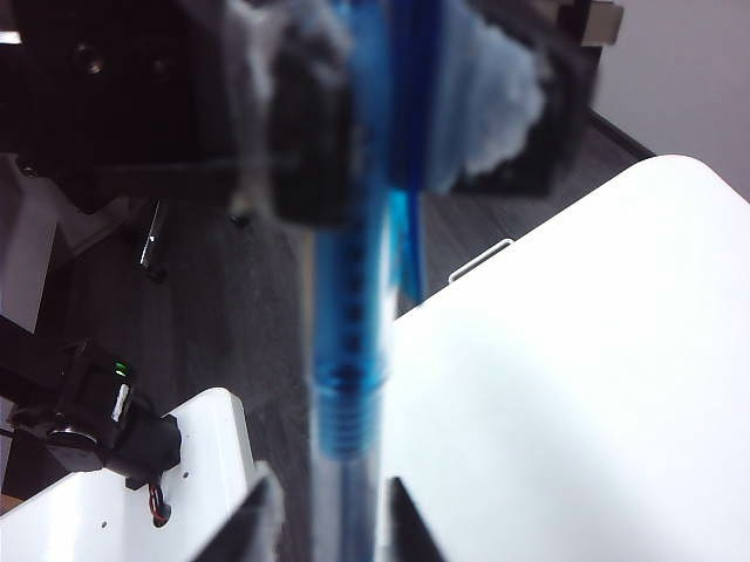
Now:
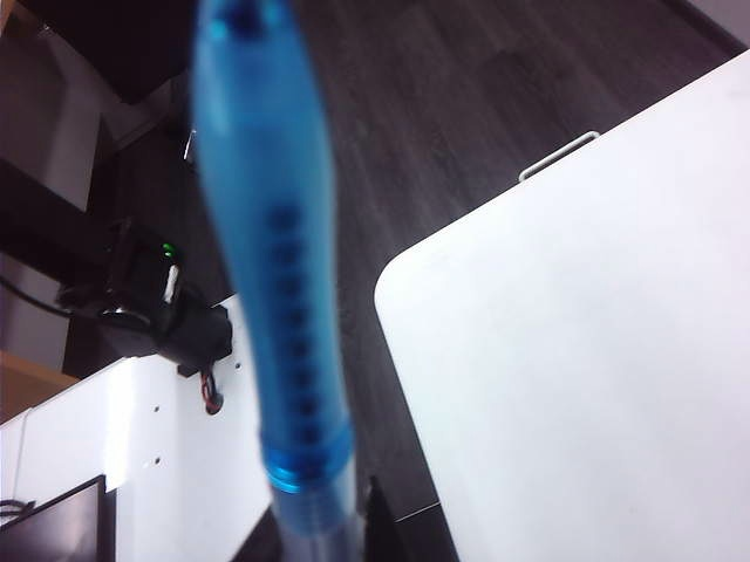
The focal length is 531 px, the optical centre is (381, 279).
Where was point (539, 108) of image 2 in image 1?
[477, 208]
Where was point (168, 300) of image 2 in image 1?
[116, 418]
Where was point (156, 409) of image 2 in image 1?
[103, 525]
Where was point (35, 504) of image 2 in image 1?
out of view
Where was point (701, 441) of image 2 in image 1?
[617, 519]
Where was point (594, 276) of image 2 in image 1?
[516, 368]
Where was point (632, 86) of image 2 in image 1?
[557, 187]
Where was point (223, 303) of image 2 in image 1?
[173, 413]
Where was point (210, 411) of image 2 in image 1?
[157, 523]
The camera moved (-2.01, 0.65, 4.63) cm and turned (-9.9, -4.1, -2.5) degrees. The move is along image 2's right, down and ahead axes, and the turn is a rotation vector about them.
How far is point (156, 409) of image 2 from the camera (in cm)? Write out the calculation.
Same point in image 1: (103, 525)
Lens distortion: small
Without the rotation = (103, 525) rotated by (9.9, 4.1, 2.5) degrees = (157, 405)
Disparity in y = 405 - 409 = -4 px, too small to triangulate
Depth by eye ≈ 56.4 cm
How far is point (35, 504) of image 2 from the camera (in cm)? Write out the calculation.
Same point in image 1: out of view, so can't triangulate
Depth by eye ≈ 58.4 cm
